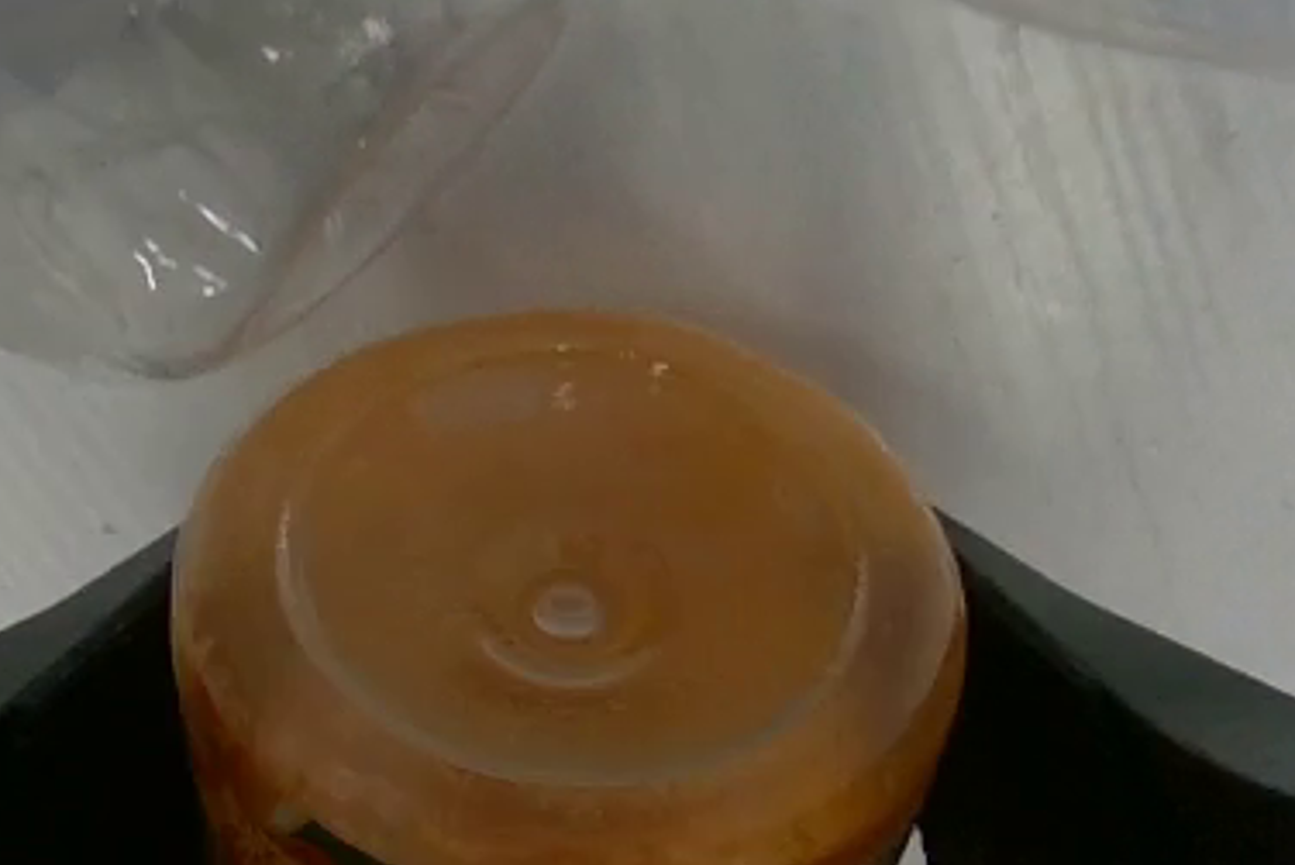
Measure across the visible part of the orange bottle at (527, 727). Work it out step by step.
Actual size ≈ 5.6 cm
Edges: (187, 727), (948, 727)
Size in pixels = 948 − 187 = 761 px
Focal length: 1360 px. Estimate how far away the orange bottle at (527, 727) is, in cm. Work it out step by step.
Distance from the camera = focal length × actual size ÷ size in pixels = 1360 × 5.6 ÷ 761 = 10.0 cm
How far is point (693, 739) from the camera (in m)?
0.093
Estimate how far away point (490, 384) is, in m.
0.116
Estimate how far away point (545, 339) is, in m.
0.121
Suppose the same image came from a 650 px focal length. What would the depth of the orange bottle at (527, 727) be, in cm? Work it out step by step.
Distance from the camera = focal length × actual size ÷ size in pixels = 650 × 5.6 ÷ 761 = 4.8 cm
